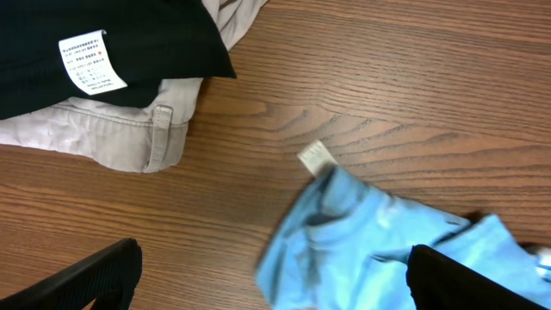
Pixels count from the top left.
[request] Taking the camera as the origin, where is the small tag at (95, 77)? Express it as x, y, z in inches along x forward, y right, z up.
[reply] (6.3, -4.1, 1.8)
